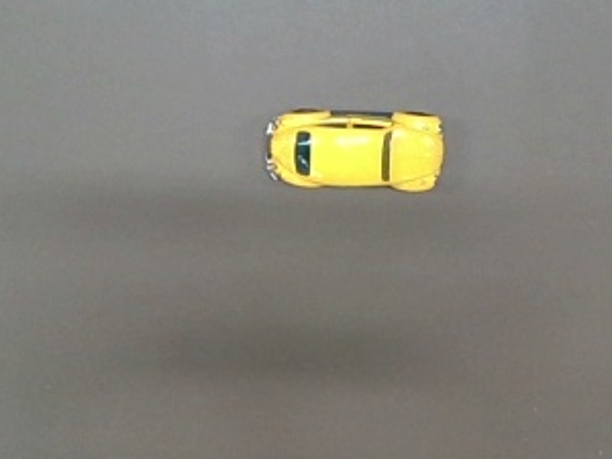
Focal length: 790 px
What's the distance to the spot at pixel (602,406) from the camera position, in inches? 21.5in.
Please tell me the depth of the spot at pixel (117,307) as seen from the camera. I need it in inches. 20.7in.
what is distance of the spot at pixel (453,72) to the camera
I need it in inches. 19.3in.
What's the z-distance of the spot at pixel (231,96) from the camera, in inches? 19.5in.
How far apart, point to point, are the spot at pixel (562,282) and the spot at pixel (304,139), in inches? 7.9in.
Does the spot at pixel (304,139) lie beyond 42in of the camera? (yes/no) No.
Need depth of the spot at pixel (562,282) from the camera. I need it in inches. 20.6in.
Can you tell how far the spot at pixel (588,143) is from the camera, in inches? 19.7in.
